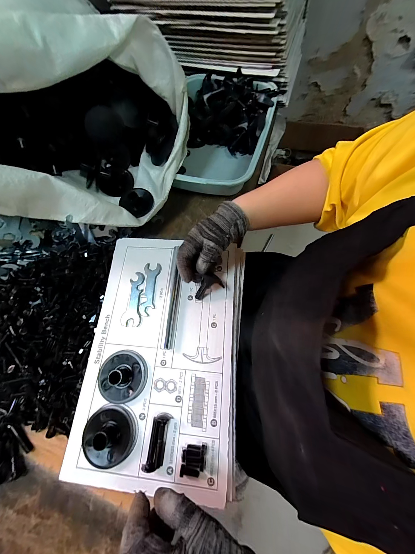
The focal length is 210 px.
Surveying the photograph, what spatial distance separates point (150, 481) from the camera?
278 millimetres

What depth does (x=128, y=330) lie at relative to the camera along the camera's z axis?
0.346 metres

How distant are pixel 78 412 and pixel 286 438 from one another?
0.984 ft

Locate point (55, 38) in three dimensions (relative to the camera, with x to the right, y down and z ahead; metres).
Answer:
(-0.199, -0.309, 0.266)

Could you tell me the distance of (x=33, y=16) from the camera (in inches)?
9.98

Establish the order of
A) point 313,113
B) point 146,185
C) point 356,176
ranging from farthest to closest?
1. point 313,113
2. point 146,185
3. point 356,176

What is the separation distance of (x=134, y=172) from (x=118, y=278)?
24.4 cm

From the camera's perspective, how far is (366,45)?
0.865 meters

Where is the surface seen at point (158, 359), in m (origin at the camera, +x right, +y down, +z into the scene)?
(-0.077, 0.129, 0.330)

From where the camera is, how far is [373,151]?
0.223 m

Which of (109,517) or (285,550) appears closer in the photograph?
(109,517)

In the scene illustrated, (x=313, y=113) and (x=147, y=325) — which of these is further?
(x=313, y=113)

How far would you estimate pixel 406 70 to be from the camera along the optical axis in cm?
89.6

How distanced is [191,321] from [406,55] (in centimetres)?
136.0

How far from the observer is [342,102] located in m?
1.052

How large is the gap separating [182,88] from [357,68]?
3.517 ft

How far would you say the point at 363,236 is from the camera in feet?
0.609

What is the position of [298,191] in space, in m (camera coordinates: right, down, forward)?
(0.132, -0.126, 0.314)

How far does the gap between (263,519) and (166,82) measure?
4.768ft

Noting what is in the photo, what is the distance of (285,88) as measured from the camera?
50.5cm

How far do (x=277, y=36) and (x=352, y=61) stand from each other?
0.807 meters

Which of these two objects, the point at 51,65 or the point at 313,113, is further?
the point at 313,113

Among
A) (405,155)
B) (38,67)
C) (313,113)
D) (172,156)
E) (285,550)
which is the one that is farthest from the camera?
(313,113)
